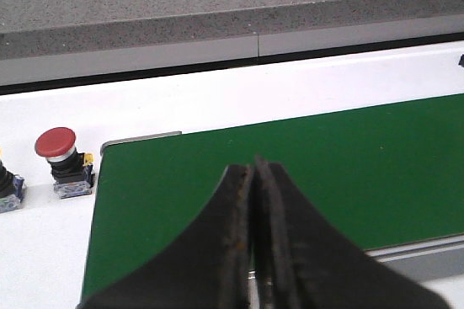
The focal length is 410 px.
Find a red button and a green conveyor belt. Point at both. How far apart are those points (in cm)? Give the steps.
Red button: pixel (55, 141), depth ≈ 40.7 cm
Green conveyor belt: pixel (413, 171), depth ≈ 36.6 cm
Difference in the image plane ≈ 33.5 cm
Depth difference = 40.7 - 36.6 = 4.1 cm
Straight-line distance = √(difference in the image plane² + depth difference²) = √(33.5² + 4.1²) = 33.7 cm
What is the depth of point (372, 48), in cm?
62.3
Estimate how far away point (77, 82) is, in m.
0.592
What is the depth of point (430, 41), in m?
0.631
